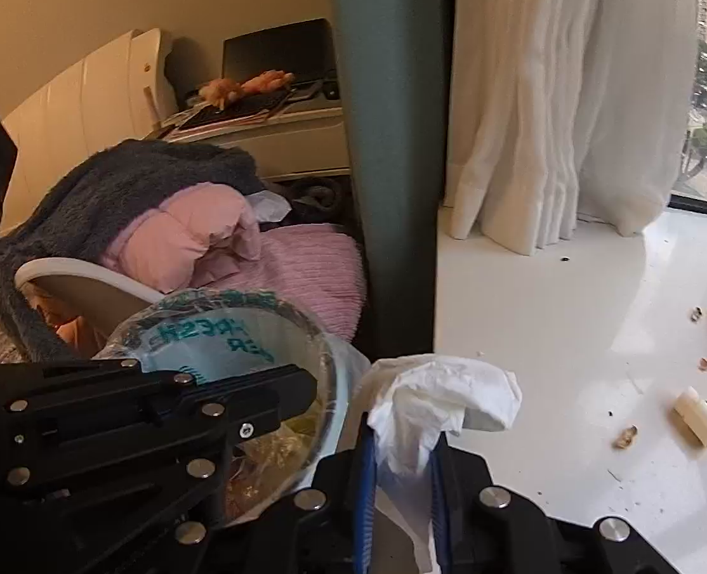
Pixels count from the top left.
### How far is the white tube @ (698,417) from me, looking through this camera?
approx. 9.8 inches

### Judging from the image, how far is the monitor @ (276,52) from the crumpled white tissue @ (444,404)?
approx. 45.7 inches

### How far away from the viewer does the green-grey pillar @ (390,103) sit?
approx. 19.8 inches

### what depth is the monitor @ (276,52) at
approx. 38.2 inches

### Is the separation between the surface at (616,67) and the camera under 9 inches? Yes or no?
no

